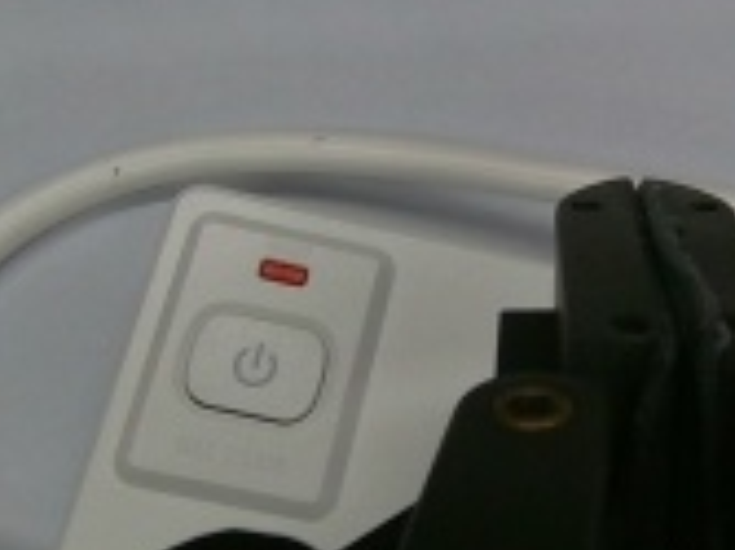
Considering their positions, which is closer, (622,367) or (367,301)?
(622,367)

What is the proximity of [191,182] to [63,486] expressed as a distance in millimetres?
51

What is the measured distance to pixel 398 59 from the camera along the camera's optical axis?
0.583 ft

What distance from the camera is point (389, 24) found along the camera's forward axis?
0.591 ft

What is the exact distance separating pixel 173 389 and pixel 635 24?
10.8 centimetres

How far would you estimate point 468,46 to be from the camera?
17.8cm

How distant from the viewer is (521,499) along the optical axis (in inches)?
2.52

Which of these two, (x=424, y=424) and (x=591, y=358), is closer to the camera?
(x=591, y=358)

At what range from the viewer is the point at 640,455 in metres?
0.08

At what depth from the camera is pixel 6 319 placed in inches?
6.54

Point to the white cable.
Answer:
(305,156)

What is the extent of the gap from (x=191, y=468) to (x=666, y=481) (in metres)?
0.07

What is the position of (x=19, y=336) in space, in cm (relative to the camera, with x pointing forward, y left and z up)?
(16.5, 5.3, -1.0)

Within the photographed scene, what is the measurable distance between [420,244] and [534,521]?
8.2cm

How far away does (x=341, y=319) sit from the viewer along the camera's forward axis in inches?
5.40

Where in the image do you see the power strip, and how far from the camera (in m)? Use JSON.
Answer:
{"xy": [305, 389], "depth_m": 0.134}

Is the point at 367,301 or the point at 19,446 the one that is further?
the point at 19,446

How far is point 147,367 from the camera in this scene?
138mm

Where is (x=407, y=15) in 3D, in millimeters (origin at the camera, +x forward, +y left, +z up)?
(180, -8, 49)
